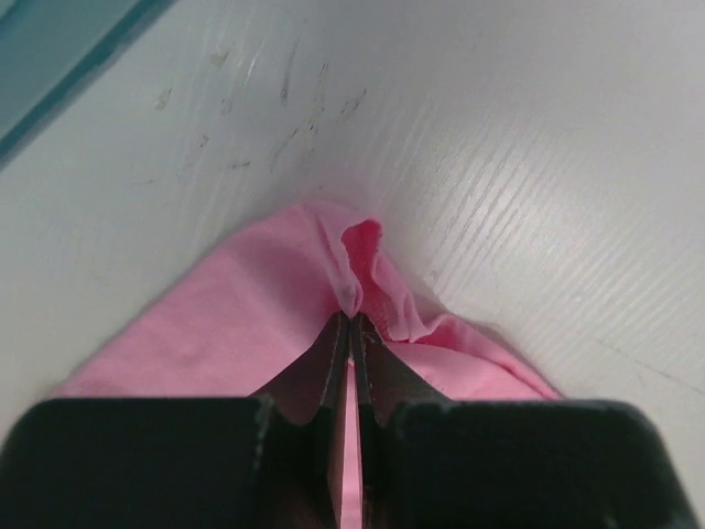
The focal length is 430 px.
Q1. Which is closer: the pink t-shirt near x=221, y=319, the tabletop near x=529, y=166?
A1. The tabletop.

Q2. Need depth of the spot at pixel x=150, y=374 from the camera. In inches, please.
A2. 6.8 in.

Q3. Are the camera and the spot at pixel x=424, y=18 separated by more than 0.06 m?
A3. Yep.

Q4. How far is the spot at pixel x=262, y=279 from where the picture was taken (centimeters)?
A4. 14.7 cm.

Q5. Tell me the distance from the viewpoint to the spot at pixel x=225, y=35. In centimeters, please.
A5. 11.6 cm.

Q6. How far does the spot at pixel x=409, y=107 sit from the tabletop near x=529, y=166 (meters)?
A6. 0.039 m.

